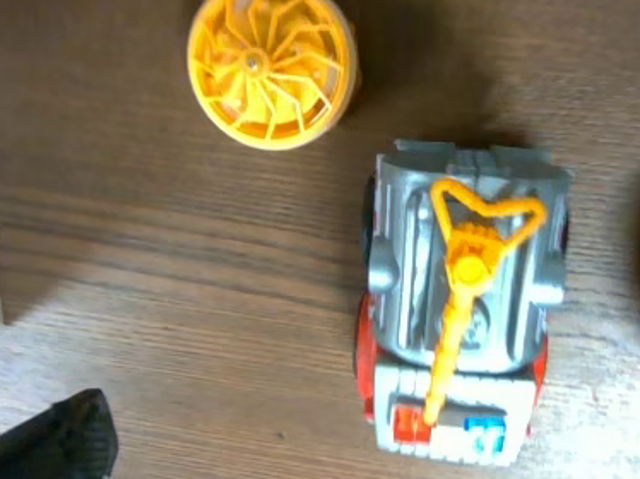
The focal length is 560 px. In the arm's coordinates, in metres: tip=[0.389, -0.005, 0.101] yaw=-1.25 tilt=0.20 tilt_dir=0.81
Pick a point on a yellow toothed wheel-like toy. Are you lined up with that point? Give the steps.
Yellow toothed wheel-like toy: at (271, 33)
Spot straight below the gripper: (398, 312)
Error right in the image ≈ -0.042 m
Error up in the image ≈ 0.069 m
Image right, in the arm's axes = (cos(yaw), sin(yaw)) = (cos(-1.25), sin(-1.25)) = (0.315, -0.949)
Image up, in the arm's axes = (-sin(yaw), cos(yaw)) = (0.949, 0.315)
Move = error right · image right + error up · image up = -0.042 · (0.315, -0.949) + 0.069 · (0.949, 0.315) = (0.052, 0.062) m
New position = tip + move = (0.389, -0.005) + (0.052, 0.062) = (0.441, 0.057) m
Distance to move = √(0.052² + 0.062²) = 0.081 m
Lined up (within 0.02 m)? 0.081 ≥ 0.02, so no
